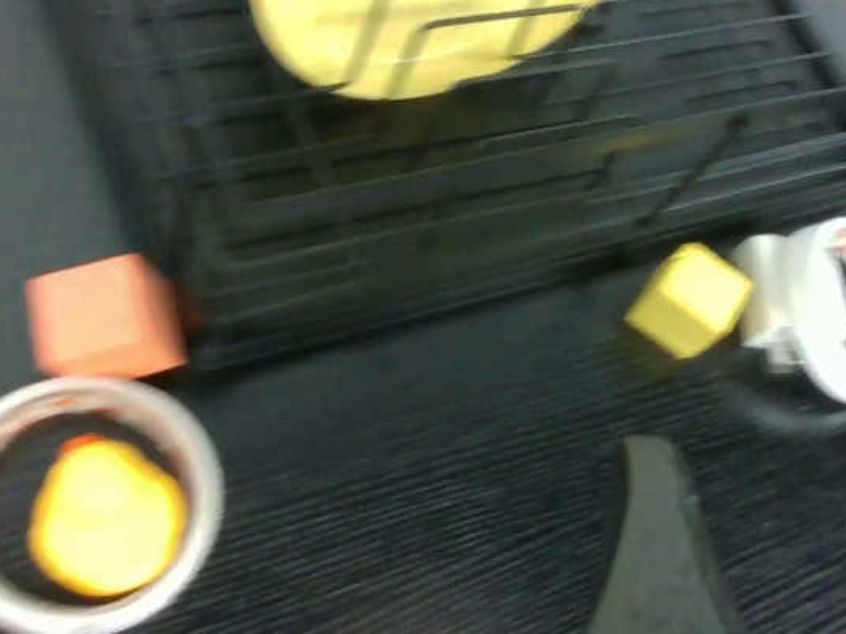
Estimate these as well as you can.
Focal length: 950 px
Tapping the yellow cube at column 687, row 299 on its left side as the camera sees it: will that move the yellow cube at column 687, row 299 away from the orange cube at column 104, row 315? Yes
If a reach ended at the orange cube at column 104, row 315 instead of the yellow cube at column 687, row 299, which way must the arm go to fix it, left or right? Right
